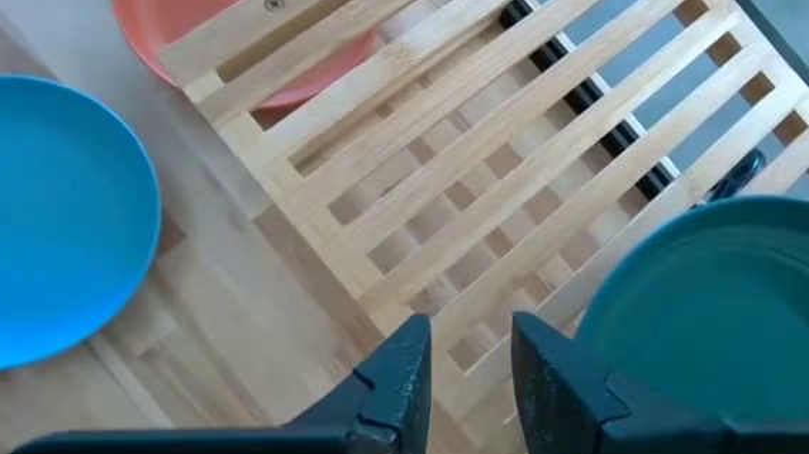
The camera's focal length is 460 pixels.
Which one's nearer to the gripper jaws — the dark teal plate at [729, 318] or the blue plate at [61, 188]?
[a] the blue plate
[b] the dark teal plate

[b]

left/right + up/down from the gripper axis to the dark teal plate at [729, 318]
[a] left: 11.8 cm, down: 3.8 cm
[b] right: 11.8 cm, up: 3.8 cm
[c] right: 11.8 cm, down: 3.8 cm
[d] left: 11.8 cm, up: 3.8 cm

[c]

